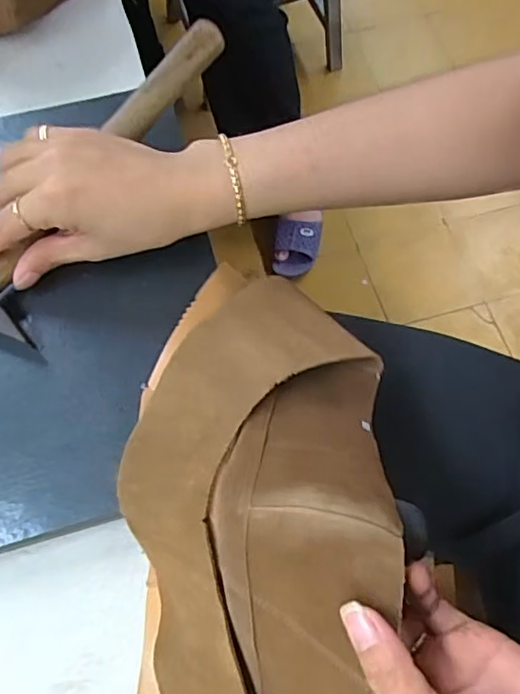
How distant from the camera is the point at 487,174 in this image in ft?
1.153

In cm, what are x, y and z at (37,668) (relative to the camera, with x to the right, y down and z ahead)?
(-11.8, 17.0, 31.2)

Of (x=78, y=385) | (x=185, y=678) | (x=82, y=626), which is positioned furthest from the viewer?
(x=78, y=385)

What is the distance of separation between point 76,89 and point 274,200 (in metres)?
0.235

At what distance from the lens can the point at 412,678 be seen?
9.08 inches

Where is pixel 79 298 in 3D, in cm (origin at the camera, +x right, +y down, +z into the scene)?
(-11.5, -3.1, 37.7)

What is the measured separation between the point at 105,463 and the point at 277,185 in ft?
0.610

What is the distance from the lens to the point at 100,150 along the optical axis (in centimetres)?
33.5

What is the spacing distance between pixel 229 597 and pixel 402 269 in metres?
0.998

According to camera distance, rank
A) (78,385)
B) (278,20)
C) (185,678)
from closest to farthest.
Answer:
1. (185,678)
2. (78,385)
3. (278,20)

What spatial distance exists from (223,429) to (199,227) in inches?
4.89

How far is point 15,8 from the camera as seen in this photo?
44.7 cm

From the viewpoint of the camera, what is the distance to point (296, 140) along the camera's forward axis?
0.346m

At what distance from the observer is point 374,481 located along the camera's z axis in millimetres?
301

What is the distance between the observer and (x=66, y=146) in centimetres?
33.0

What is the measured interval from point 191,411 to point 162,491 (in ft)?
0.148

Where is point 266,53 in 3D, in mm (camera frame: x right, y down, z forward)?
(9, -471, 963)

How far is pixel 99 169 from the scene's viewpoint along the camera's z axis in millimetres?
328

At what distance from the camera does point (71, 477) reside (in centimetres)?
33.5

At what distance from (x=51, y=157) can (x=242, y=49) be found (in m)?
0.722

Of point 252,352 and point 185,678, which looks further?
point 252,352

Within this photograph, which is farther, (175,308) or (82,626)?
(175,308)

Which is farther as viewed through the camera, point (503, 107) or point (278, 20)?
point (278, 20)
